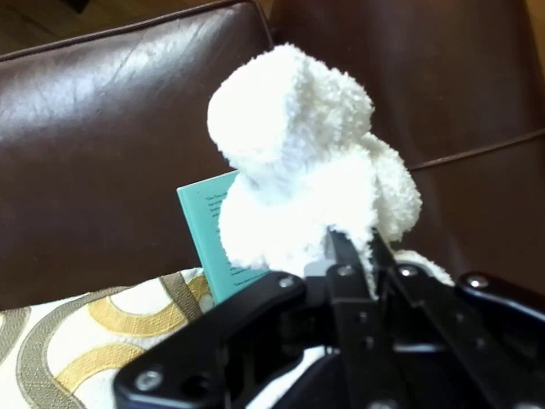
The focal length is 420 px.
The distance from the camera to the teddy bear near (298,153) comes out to 15.5cm.
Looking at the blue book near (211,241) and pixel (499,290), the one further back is the blue book near (211,241).
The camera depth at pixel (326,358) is 9.4cm.
